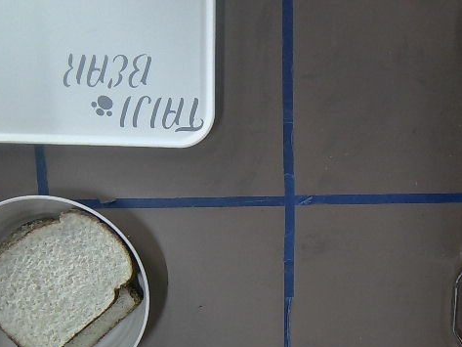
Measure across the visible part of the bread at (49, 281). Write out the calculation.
True size ≈ 13.5 cm
Opposite edges: (2, 328), (107, 225)
Apparent size = sqrt((107 - 2)^2 + (328 - 225)^2) = 147 px
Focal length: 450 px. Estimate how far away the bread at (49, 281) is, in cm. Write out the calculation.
Distance = focal length * true size / apparent size = 450 * 13.5 / 147 = 41.3 cm
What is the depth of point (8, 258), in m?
0.42
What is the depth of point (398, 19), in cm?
43.0
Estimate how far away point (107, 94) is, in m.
0.43
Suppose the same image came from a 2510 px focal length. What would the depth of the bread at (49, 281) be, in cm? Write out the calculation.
Distance = focal length * true size / apparent size = 2510 * 13.5 / 147 = 230.5 cm
